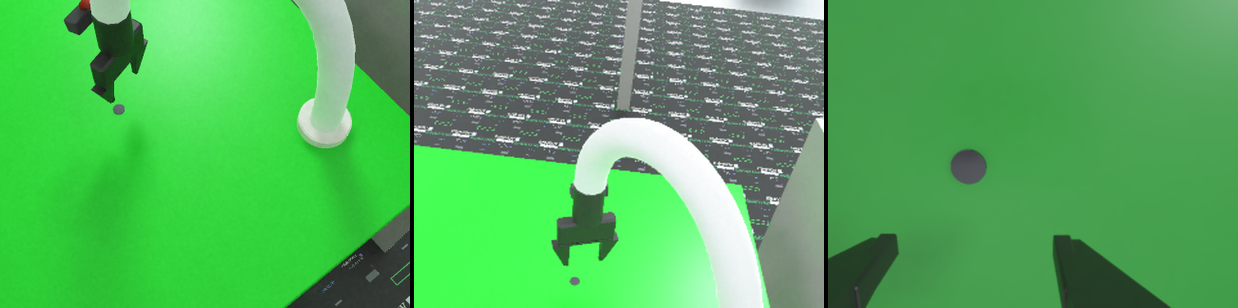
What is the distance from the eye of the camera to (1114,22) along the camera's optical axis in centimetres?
16.4

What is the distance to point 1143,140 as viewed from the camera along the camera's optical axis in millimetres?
180

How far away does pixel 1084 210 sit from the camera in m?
0.19

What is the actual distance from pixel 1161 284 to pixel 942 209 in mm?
140

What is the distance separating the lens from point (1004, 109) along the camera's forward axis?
174mm

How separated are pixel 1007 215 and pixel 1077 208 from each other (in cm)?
4.0

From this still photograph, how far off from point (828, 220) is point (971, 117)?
0.358 feet

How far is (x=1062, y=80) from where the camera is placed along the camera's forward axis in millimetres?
170

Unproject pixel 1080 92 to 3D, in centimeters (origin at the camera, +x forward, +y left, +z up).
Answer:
(17.2, -2.5, 3.2)

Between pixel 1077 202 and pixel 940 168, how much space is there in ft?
0.27

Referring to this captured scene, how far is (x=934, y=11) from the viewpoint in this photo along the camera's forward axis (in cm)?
16.0

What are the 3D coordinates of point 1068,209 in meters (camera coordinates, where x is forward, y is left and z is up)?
(0.190, -0.020, -0.032)

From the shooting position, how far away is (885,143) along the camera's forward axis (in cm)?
17.7

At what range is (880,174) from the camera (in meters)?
0.18

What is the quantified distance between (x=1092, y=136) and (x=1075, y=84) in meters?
0.03

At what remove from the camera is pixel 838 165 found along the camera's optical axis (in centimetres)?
17.9

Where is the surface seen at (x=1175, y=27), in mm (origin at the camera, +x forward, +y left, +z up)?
(165, -70, 62)
